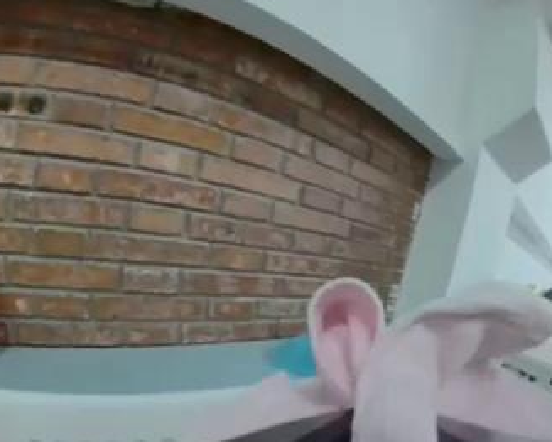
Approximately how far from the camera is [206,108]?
1.810ft

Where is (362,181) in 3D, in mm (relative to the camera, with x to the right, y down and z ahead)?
(239, -122, 720)

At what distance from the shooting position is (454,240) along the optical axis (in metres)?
0.68

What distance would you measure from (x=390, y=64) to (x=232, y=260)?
23.00 inches

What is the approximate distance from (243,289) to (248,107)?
40.6 cm

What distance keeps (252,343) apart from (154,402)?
292mm

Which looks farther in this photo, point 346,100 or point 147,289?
point 346,100

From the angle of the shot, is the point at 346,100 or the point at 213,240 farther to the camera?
the point at 346,100

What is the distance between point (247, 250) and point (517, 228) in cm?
189.8

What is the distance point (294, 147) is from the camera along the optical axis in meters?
0.63

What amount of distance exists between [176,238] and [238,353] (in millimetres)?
285

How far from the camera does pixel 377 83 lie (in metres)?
0.54

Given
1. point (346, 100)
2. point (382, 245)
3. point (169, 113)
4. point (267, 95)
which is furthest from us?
point (382, 245)

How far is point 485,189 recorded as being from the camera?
69.3 cm

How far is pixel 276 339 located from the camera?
647 mm

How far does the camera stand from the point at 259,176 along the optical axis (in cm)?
60.8

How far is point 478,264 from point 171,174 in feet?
3.18

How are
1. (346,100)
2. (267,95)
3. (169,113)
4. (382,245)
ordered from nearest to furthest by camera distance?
(169,113), (267,95), (346,100), (382,245)

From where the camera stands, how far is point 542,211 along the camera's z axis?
116.1 centimetres

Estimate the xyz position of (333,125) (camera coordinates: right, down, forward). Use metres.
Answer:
(0.137, -0.253, 0.667)

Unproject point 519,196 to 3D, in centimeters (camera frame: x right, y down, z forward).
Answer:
(117.0, -20.4, 91.6)

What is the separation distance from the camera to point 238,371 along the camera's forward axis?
484 mm

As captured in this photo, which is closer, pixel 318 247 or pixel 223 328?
pixel 223 328
